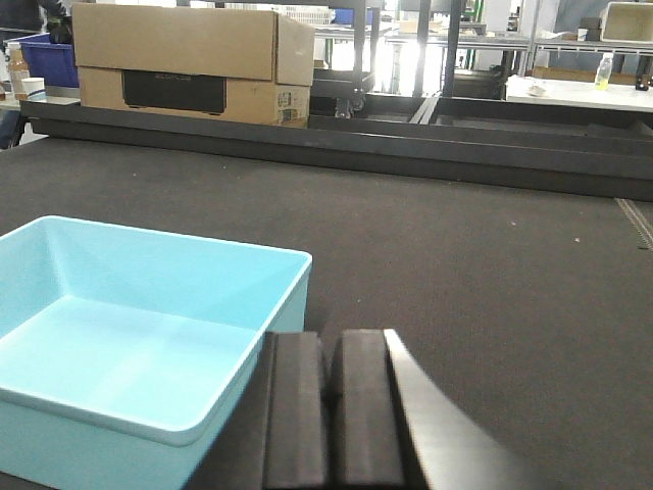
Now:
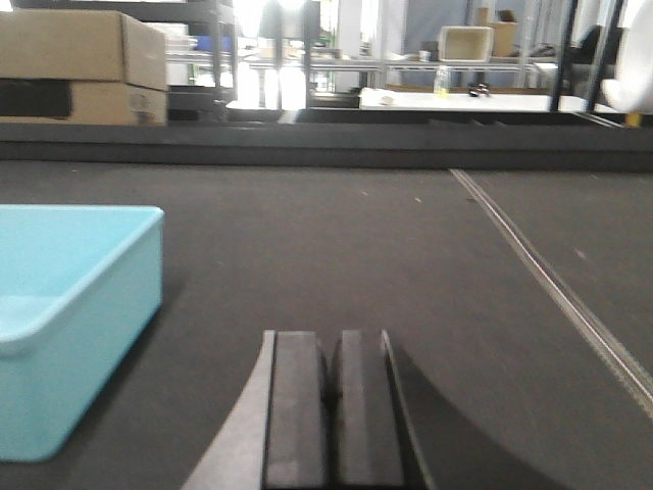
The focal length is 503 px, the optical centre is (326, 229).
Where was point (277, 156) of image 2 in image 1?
[417, 167]
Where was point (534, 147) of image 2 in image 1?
out of view
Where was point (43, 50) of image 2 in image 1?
[204, 48]
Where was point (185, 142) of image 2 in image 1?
[326, 145]
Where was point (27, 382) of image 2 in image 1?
[190, 463]
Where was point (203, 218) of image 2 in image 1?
[341, 240]
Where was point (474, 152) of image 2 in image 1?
[648, 182]
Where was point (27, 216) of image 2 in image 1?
[189, 246]
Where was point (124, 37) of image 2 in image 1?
[278, 37]
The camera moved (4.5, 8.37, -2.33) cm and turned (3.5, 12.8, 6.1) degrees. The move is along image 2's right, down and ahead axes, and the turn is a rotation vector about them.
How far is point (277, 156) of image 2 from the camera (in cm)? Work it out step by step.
In image 1: (417, 167)
Lens distortion: small
Corrected for the turn = (417, 167) rotated by (-3.5, -12.8, -6.1) degrees = (298, 196)
Parallax in y = 196 - 156 = 40 px
Pixels from centre = 196 - 229 = -33 px
Depth = (focal length * move down - pixels from centre * move ahead) / parallax = (503 * 8.37 - (-33) * (-2.33)) / 40 = (4210.11 - 76.89) / 40 = 4133.22 / 40 = 103.3 cm
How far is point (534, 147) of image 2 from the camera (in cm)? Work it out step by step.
In image 1: out of view, so can't triangulate
Estimated depth: about 102.4 cm
